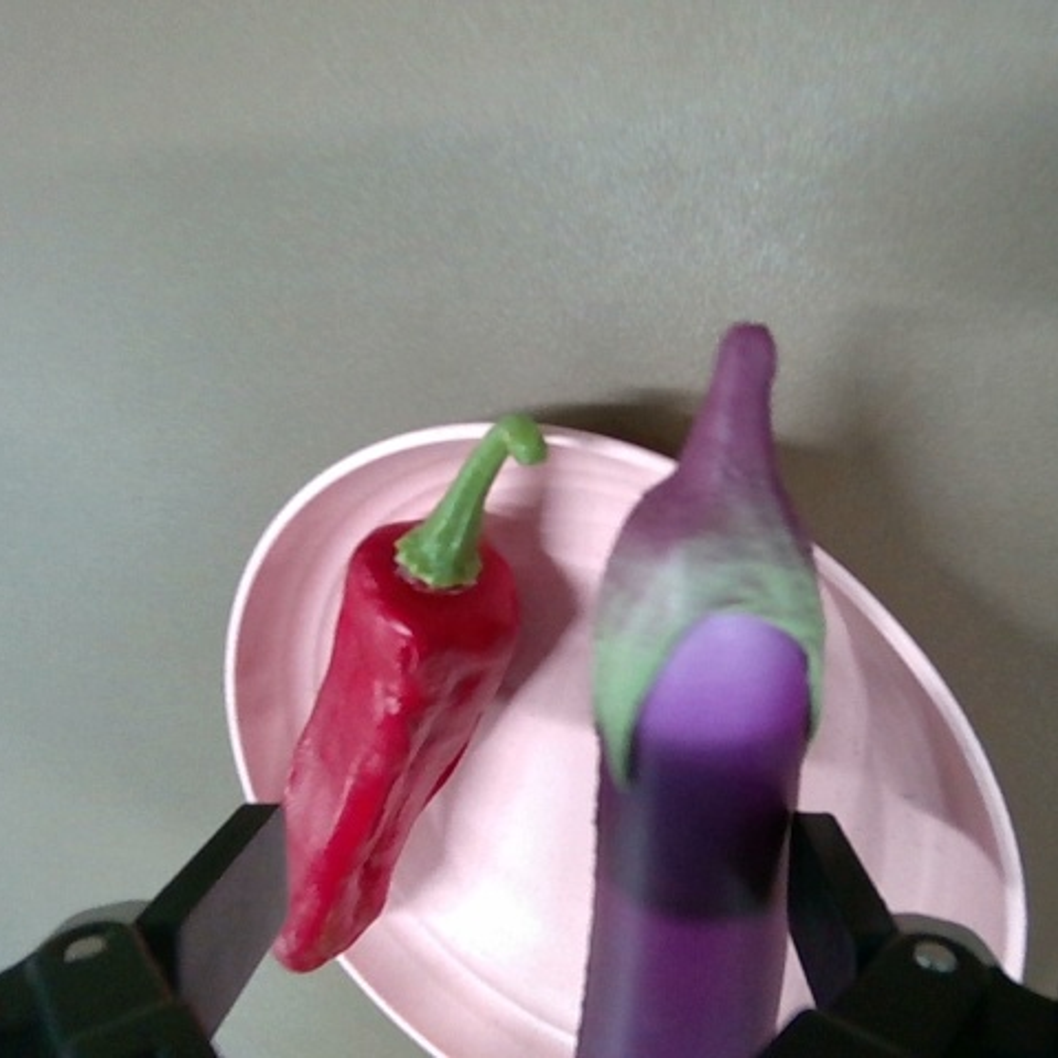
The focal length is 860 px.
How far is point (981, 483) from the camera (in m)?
0.158
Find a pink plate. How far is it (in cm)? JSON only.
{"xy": [470, 957], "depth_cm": 25.1}
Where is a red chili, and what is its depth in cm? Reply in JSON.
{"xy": [426, 627], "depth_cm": 17.3}
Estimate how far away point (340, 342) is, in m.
0.210
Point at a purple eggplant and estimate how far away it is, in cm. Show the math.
Location: (706, 688)
Edges: (593, 687), (817, 698)
Apparent size = sqrt((817 - 593)**2 + (698 - 687)**2) = 224 px
True size ~ 3.3 cm
Distance from the camera = focal length * true size / apparent size = 860 * 3.3 / 224 = 12.7 cm
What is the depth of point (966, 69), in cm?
13.9
